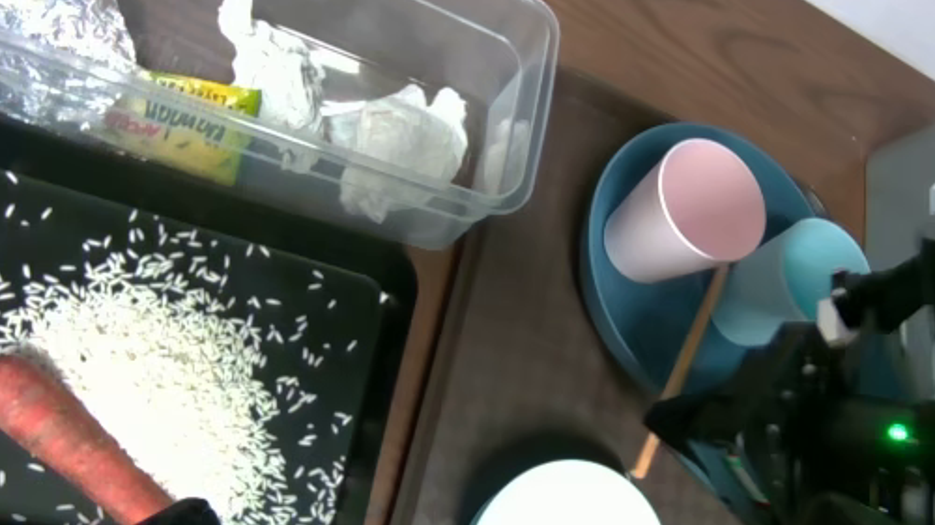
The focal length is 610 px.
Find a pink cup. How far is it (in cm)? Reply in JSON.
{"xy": [685, 225], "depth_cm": 34.7}
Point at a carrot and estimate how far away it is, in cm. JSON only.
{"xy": [28, 406], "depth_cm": 26.1}
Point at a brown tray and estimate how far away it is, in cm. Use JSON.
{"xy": [532, 402], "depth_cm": 37.6}
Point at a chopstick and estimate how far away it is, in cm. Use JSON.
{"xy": [694, 337], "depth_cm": 37.6}
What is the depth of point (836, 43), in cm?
58.1
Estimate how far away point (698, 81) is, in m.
0.500
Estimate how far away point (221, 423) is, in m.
0.308
